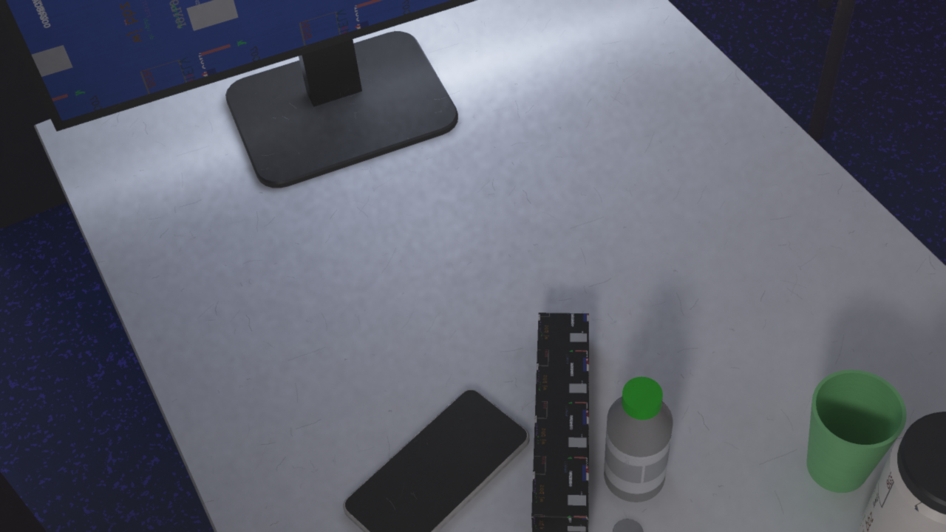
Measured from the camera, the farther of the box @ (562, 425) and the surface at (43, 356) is the surface at (43, 356).
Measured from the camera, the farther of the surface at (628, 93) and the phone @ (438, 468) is the surface at (628, 93).
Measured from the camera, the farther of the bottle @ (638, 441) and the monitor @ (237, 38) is the monitor.
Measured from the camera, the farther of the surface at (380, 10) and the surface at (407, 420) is the surface at (380, 10).
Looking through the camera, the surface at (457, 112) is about 124 centimeters away.
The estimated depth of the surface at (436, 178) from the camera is 120 centimeters.
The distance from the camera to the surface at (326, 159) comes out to 121 centimeters.
